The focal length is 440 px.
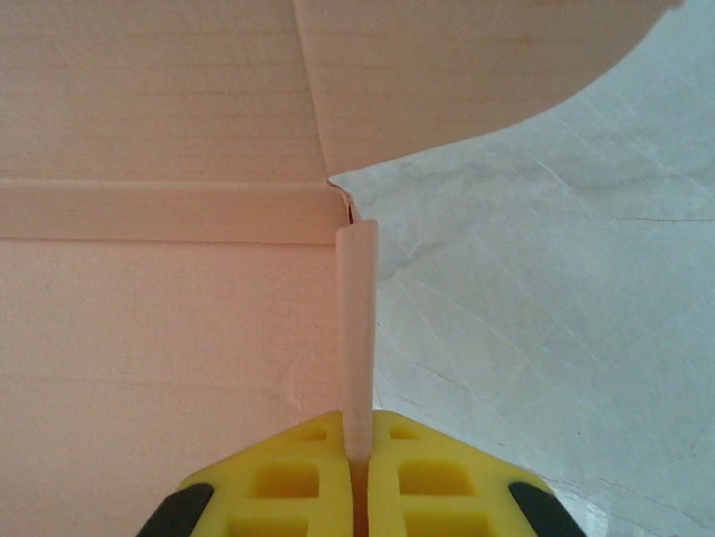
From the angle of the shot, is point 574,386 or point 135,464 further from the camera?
point 574,386

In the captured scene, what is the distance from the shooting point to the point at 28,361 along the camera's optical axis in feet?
0.391

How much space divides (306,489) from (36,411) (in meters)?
0.091

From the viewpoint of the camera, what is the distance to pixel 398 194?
183 mm

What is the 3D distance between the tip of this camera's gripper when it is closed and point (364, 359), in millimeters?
30

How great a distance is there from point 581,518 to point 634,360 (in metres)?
0.061

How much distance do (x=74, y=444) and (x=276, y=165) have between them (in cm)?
9.2

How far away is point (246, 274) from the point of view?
114mm

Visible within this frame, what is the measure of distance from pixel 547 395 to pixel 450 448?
10.2 centimetres

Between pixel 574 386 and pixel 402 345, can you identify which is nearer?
pixel 574 386

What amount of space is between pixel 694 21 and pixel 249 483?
0.560 feet

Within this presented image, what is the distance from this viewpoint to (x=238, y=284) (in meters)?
0.114

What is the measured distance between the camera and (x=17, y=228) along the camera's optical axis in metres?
0.119

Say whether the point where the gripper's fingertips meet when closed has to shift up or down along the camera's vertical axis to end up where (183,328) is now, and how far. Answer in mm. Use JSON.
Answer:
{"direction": "up", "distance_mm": 20}

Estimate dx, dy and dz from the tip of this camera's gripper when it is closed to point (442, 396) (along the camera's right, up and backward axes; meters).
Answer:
(0.036, -0.017, -0.087)

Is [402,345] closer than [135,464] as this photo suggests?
No

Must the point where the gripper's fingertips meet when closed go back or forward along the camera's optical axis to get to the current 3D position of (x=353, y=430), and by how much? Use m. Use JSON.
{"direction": "back", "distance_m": 0.022}

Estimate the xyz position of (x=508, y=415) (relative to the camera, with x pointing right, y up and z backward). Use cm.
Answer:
(6.0, -5.5, -16.6)

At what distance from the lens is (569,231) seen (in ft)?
0.496

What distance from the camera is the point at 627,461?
14.7 centimetres

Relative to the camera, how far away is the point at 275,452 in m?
0.073

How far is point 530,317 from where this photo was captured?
0.160m

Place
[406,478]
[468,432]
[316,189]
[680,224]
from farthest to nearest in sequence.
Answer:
1. [468,432]
2. [680,224]
3. [316,189]
4. [406,478]

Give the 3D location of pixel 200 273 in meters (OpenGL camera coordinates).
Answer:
(-0.040, -0.001, -0.115)

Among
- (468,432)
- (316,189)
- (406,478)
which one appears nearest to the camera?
(406,478)

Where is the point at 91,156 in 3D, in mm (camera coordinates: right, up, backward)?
(-63, 28, -106)

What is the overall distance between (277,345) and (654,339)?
0.394 feet
